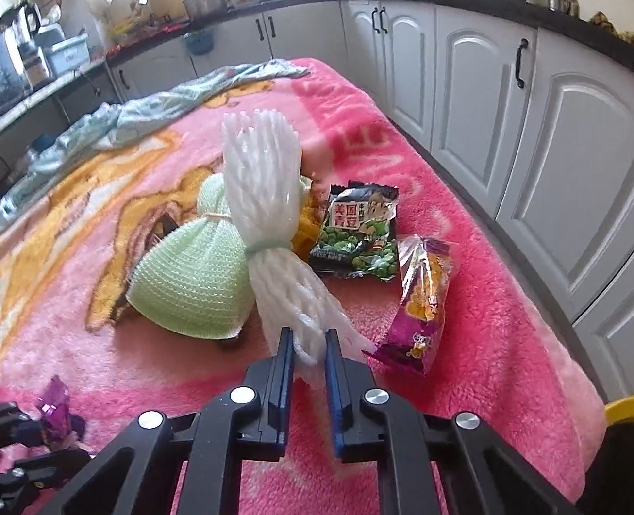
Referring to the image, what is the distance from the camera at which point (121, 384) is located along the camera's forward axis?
14.4 centimetres

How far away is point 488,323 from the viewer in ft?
0.445

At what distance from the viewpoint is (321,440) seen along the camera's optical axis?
12.0cm

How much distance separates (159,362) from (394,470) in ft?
0.504

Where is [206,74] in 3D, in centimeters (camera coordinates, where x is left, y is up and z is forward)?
(56.8, 96.5, 126.4)

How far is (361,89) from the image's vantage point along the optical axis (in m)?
1.449

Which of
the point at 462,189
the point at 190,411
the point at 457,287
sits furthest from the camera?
the point at 462,189

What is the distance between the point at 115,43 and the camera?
1.192m

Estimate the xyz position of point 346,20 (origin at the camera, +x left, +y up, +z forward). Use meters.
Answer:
(-0.168, 1.256, 1.198)

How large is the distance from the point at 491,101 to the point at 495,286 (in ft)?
2.431

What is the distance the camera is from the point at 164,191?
271 mm

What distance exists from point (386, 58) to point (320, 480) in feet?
4.556

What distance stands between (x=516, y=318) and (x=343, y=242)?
0.376 ft

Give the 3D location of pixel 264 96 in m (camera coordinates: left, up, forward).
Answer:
(0.078, 0.247, 0.404)

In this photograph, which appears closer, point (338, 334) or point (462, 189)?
point (338, 334)

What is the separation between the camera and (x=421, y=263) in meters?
0.155

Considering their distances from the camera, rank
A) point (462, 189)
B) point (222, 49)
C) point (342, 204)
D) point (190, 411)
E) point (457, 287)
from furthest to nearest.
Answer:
1. point (222, 49)
2. point (462, 189)
3. point (342, 204)
4. point (457, 287)
5. point (190, 411)

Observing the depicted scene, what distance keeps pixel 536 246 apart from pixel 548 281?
3.92 inches

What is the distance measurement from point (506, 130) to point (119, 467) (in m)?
0.873

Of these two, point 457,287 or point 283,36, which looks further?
point 283,36

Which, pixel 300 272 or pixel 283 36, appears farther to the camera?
pixel 283 36

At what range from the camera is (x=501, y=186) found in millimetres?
719

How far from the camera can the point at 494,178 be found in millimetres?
735
